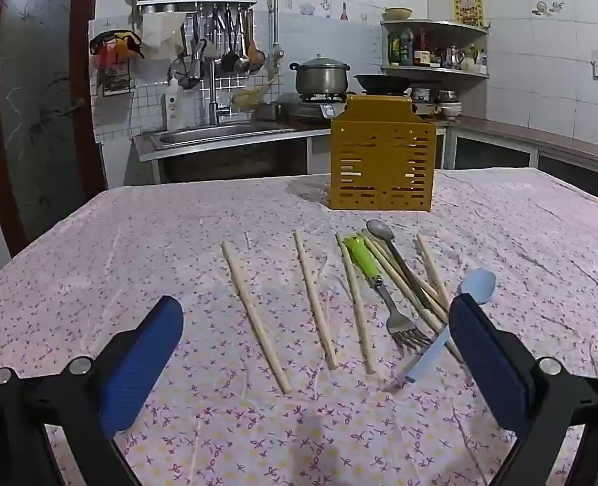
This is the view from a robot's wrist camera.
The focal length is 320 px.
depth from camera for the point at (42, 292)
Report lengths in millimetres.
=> 271
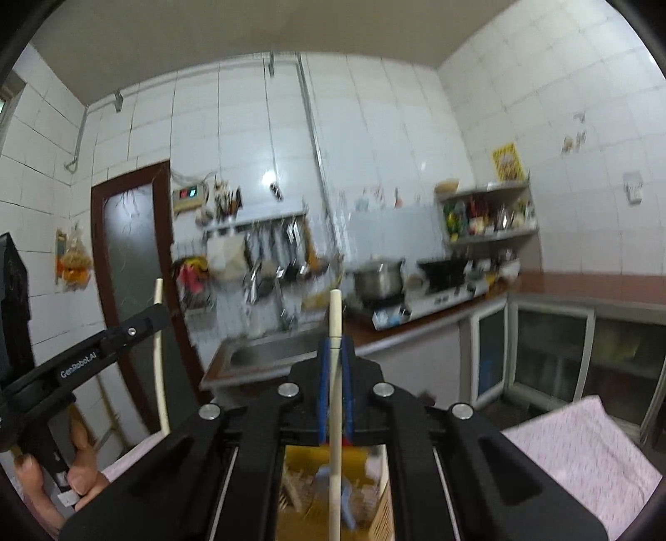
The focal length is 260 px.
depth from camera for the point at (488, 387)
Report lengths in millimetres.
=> 1179
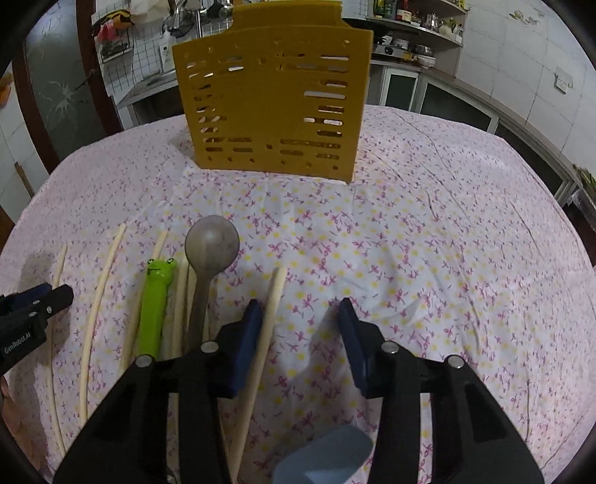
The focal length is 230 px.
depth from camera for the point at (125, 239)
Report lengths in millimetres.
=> 153
